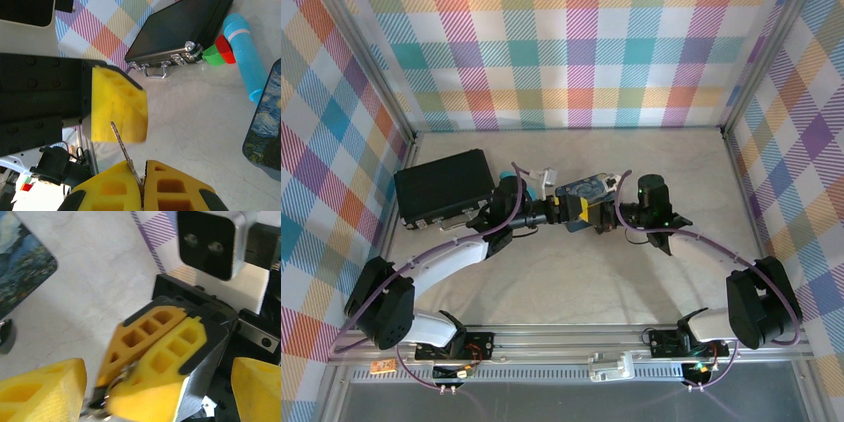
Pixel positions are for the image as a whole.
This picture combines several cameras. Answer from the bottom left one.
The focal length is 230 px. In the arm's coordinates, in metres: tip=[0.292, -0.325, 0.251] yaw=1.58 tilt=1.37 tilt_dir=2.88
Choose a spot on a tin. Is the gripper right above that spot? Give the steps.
Tin: pixel (11, 273)
Going straight down, the gripper lands at: (133, 378)
Gap right in the picture ~ -0.043 m
Gap up in the picture ~ 0.122 m
Picture right, in the arm's axes = (cos(yaw), sin(yaw)) = (cos(1.58), sin(1.58)) = (-0.009, 1.000)
Picture up, in the arm's axes = (-sin(yaw), cos(yaw)) = (-1.000, -0.009)
Move = gap right * picture right + gap up * picture up = -0.043 * (-0.009, 1.000) + 0.122 * (-1.000, -0.009) = (-0.122, -0.044) m
Goal = tip + move = (0.292, -0.325) + (-0.122, -0.044) = (0.170, -0.369) m
Distance to move = sqrt((-0.122)**2 + (-0.044)**2) = 0.130 m
Lined up (within 0.02 m)? 0.130 >= 0.02, so no
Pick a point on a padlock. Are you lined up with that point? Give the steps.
Padlock: pixel (6, 339)
Going straight down, the gripper lands at: (133, 378)
Gap right in the picture ~ -0.006 m
Gap up in the picture ~ 0.084 m
Picture right, in the arm's axes = (cos(yaw), sin(yaw)) = (cos(1.58), sin(1.58)) = (-0.009, 1.000)
Picture up, in the arm's axes = (-sin(yaw), cos(yaw)) = (-1.000, -0.009)
Move = gap right * picture right + gap up * picture up = -0.006 * (-0.009, 1.000) + 0.084 * (-1.000, -0.009) = (-0.084, -0.007) m
Goal = tip + move = (0.292, -0.325) + (-0.084, -0.007) = (0.208, -0.332) m
Distance to move = sqrt((-0.084)**2 + (-0.007)**2) = 0.084 m
Lined up (within 0.02 m)? 0.084 >= 0.02, so no
